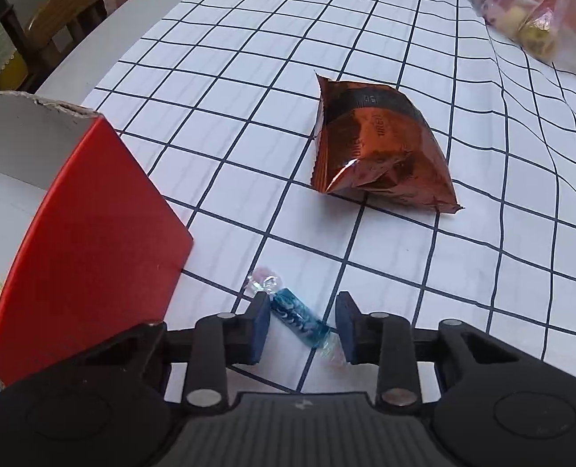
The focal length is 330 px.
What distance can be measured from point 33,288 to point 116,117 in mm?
204

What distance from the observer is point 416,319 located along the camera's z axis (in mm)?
168

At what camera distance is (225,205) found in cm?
20.1

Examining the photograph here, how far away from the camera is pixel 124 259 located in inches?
5.01

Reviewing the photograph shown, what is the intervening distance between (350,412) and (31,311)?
0.096 m

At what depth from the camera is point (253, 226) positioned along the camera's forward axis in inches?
7.67

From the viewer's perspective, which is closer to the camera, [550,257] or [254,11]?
[550,257]

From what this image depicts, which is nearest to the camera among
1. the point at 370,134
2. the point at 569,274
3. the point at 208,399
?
the point at 208,399

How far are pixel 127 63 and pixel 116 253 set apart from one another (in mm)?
244

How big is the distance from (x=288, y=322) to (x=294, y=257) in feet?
0.121

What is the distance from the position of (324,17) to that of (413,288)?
0.274 meters

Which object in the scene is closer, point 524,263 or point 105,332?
point 105,332

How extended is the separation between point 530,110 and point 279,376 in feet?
0.970

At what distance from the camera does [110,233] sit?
114 millimetres

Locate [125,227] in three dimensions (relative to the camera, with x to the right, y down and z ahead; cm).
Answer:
(-6.5, -0.2, 12.2)

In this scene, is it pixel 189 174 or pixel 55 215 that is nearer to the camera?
pixel 55 215

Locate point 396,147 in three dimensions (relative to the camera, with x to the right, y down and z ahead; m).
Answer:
(0.051, -0.040, 0.147)

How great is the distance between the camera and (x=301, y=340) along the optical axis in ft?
0.552

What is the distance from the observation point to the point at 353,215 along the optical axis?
194mm

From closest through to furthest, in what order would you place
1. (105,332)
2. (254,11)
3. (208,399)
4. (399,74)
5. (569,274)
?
(208,399) → (105,332) → (569,274) → (399,74) → (254,11)

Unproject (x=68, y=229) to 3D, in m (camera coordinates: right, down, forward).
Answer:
(-0.072, -0.001, 0.092)

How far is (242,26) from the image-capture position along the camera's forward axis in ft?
0.923

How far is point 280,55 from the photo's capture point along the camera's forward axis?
258 millimetres
